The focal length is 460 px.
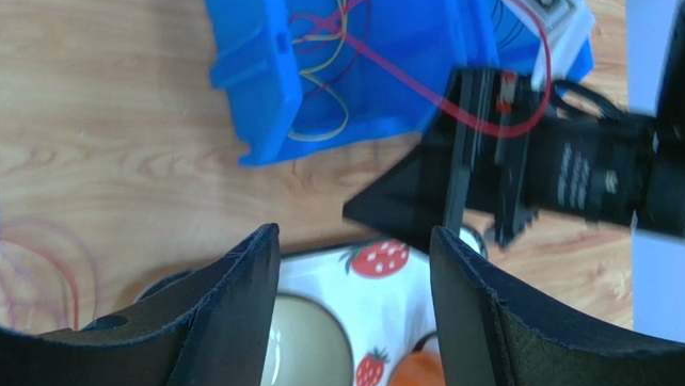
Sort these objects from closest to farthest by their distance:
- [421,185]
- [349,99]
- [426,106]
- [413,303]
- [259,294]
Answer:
[259,294] < [421,185] < [426,106] < [349,99] < [413,303]

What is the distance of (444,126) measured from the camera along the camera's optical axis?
0.234 m

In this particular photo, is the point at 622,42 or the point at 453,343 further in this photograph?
the point at 622,42

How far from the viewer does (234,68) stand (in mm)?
294

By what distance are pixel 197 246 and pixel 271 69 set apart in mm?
150

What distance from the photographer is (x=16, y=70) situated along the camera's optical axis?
0.275 meters

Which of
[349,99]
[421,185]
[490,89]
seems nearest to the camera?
[490,89]

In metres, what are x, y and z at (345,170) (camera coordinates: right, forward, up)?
(0.003, 0.407, 0.020)

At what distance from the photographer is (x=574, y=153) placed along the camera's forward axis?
230 mm

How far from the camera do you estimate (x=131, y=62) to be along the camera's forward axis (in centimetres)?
30.9

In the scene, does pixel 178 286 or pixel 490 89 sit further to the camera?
pixel 490 89

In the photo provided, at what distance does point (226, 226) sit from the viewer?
34.9 centimetres

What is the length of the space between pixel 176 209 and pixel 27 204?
87mm

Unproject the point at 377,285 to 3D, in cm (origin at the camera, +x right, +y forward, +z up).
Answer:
(3.2, 42.4, -8.4)

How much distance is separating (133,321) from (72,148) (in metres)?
0.260

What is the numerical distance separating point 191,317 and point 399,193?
192mm

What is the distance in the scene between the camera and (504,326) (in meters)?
0.075

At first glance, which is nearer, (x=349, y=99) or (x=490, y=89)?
(x=490, y=89)

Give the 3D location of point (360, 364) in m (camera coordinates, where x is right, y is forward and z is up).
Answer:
(0.016, 0.416, -0.153)

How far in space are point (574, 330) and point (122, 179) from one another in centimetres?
30.1

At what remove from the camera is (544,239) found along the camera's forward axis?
57.7 cm

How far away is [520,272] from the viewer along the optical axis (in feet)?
1.807

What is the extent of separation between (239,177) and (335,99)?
0.352 feet
